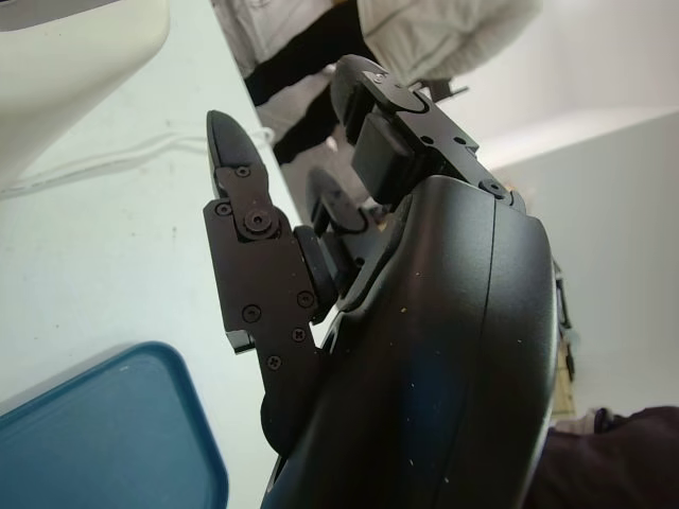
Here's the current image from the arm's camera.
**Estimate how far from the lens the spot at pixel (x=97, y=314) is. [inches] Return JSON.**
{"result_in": 8.6}

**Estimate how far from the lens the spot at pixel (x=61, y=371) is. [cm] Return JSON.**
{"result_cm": 19.1}

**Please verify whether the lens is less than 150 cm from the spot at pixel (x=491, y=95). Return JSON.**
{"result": false}

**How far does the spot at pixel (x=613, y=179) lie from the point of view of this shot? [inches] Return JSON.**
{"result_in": 87.4}

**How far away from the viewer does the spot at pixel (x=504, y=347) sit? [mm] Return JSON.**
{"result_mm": 63}

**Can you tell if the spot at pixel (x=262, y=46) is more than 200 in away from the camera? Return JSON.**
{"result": false}

